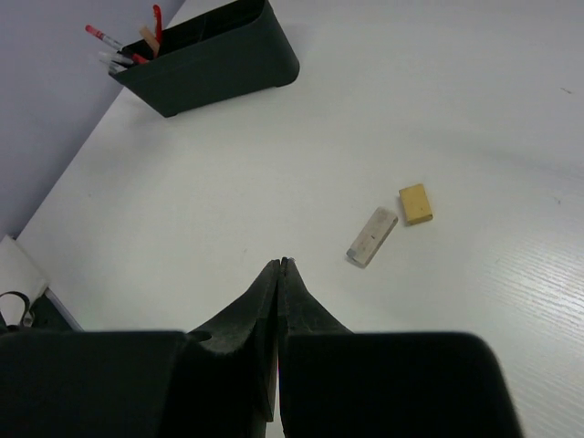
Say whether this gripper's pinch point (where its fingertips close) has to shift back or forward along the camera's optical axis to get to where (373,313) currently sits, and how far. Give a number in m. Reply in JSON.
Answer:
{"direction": "forward", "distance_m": 0.161}

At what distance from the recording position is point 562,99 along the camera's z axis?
31.2cm

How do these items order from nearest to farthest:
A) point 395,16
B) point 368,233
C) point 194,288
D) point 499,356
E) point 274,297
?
1. point 274,297
2. point 499,356
3. point 368,233
4. point 194,288
5. point 395,16

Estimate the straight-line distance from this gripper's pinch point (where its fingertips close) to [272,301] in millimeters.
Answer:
51

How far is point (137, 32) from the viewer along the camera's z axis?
0.65m

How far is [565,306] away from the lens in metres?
0.26

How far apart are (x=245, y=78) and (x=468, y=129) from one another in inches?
10.79

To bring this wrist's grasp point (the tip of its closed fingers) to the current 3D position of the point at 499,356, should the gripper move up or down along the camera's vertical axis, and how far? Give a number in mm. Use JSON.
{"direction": "down", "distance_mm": 79}

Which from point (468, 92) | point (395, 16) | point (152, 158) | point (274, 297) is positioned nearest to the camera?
point (274, 297)

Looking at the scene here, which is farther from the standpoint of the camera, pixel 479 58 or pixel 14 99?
pixel 14 99

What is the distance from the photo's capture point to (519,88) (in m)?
0.33

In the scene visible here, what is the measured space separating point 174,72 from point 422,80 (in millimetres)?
298

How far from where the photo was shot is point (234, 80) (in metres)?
0.46

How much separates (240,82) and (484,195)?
0.32 meters

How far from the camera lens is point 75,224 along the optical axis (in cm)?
54.5

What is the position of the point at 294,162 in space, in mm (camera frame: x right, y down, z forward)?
(0, -67, 411)

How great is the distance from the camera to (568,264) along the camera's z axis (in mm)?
265

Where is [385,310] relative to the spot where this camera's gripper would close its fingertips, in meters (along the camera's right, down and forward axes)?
(0.083, 0.057, 0.158)

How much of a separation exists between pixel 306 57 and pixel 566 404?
44.1 cm

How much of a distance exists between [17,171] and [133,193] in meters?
0.24

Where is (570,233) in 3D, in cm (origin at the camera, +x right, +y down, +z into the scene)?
(21.1, 0.9, 27.1)

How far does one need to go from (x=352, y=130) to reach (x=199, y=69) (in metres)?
0.21

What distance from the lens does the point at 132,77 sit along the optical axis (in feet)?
1.53

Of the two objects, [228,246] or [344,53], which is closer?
[228,246]

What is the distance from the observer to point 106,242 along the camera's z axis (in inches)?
19.60

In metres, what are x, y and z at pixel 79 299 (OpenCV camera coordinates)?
(-0.284, 0.104, 0.474)
